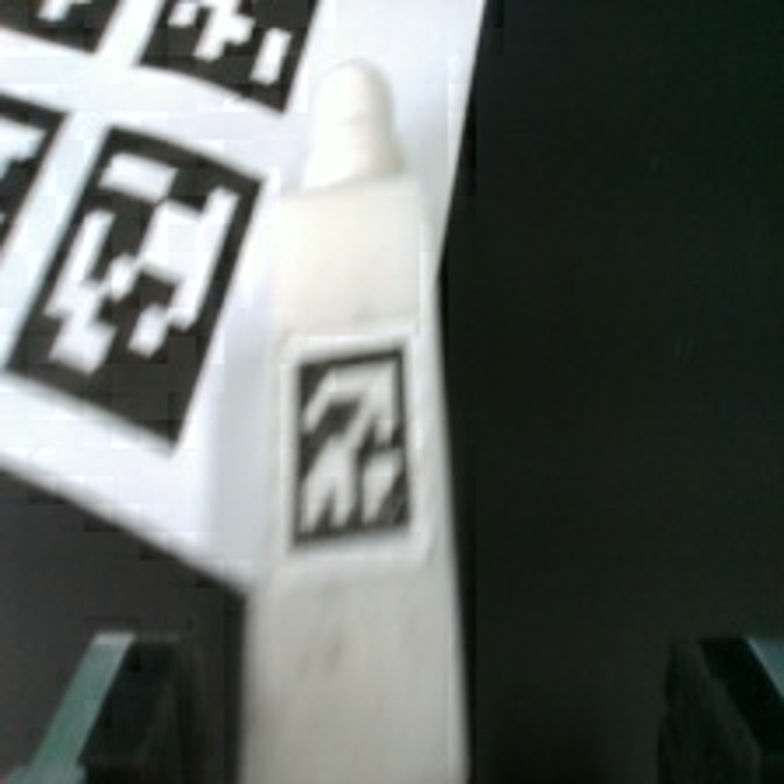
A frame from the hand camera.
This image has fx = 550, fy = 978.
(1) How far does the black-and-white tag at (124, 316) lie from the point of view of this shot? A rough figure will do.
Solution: About 138mm
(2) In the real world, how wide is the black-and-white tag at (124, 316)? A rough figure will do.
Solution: About 45mm
